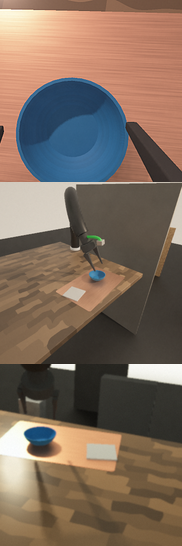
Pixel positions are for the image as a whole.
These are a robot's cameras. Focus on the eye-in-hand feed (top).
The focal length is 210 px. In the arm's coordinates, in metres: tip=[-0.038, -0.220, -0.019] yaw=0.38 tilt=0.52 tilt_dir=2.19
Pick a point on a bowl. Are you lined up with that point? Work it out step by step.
Bowl: at (71, 132)
Spot straight below the gripper: (71, 122)
Offset right in the picture ≈ 0.000 m
Offset up in the picture ≈ -0.011 m
Picture right, in the arm's axes = (cos(yaw), sin(yaw)) = (cos(0.38), sin(0.38)) = (0.929, 0.371)
Picture up, in the arm's axes = (-sin(yaw), cos(yaw)) = (-0.371, 0.929)
Move = offset right × picture right + offset up × picture up = 0.000 × (0.929, 0.371) + (-0.011) × (-0.371, 0.929) = (0.004, -0.010) m
New position = tip + move = (-0.038, -0.220) + (0.004, -0.010) = (-0.034, -0.230) m
Distance to move = √(0.004² + (-0.010)²) = 0.011 m
Lined up (within 0.02 m)? 0.011 < 0.02, so yes
